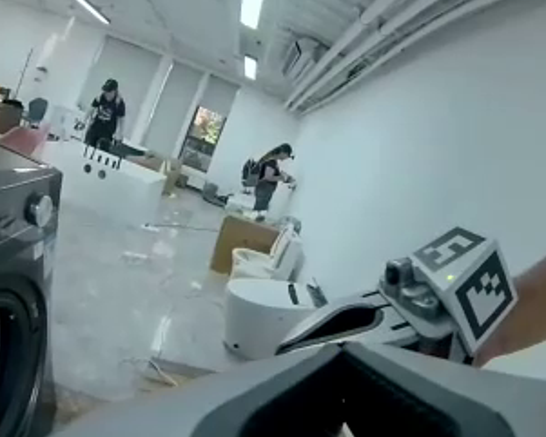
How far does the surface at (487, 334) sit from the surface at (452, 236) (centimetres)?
8.6 cm
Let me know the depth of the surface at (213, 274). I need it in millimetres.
2865 mm
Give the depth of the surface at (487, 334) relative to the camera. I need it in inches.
6.4 in
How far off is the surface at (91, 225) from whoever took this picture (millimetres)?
3080 mm
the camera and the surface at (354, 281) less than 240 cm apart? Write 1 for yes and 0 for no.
1
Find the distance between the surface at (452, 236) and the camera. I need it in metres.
0.201 m
